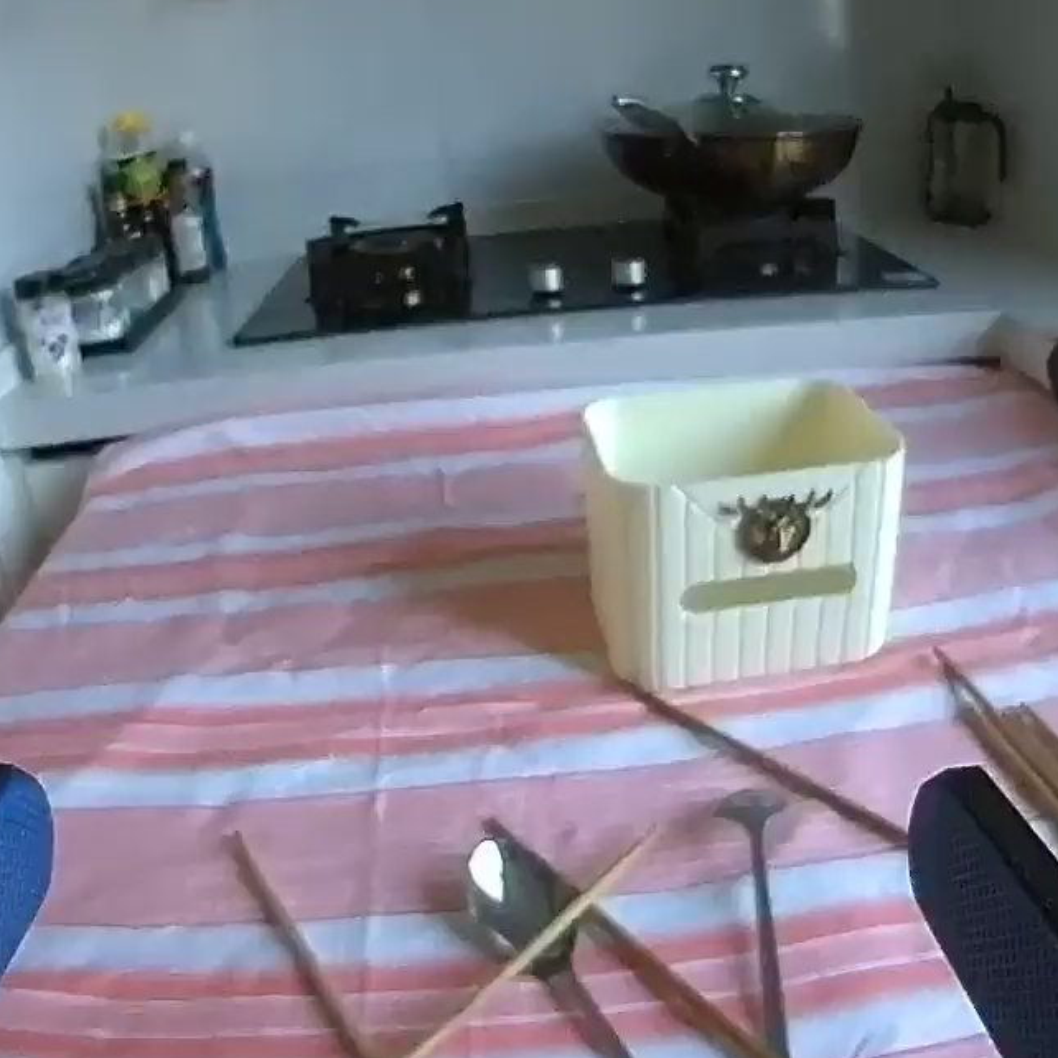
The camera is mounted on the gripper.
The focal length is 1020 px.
- If the image centre were the origin and the x-axis pointed left, would the steel spoon seen at <747, 809>'s x value be positive or negative? Return JSON.
- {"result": "negative"}
- Shifting my gaze from the large metal spoon seen at <518, 900> to the steel spoon seen at <747, 809> in this shot, do my eyes move right or left? Return JSON.
- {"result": "right"}
